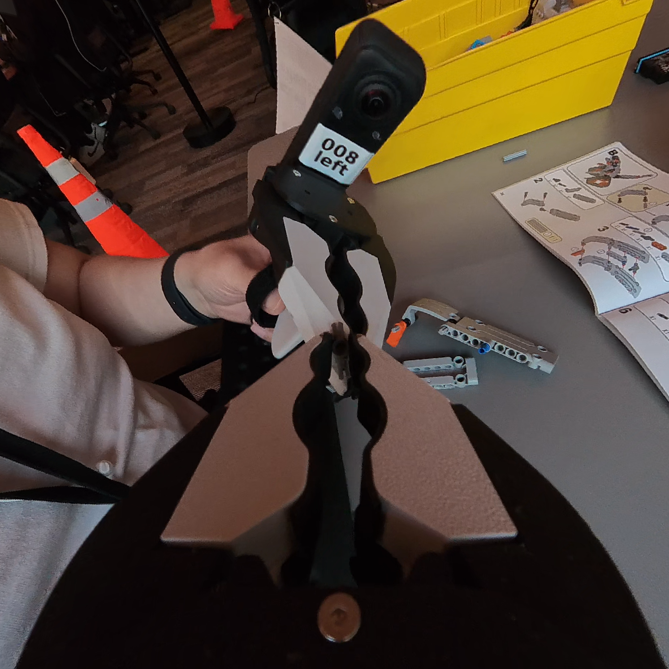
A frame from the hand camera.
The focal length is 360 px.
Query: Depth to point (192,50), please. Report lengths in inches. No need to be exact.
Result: 167 inches
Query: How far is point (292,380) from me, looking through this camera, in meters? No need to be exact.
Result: 0.10 meters
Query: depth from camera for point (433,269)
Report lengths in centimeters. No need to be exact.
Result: 35 centimeters
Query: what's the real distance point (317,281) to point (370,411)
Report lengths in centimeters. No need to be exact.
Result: 9 centimeters
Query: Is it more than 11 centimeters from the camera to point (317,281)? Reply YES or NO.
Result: YES
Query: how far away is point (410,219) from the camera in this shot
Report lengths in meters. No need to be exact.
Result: 0.40 meters
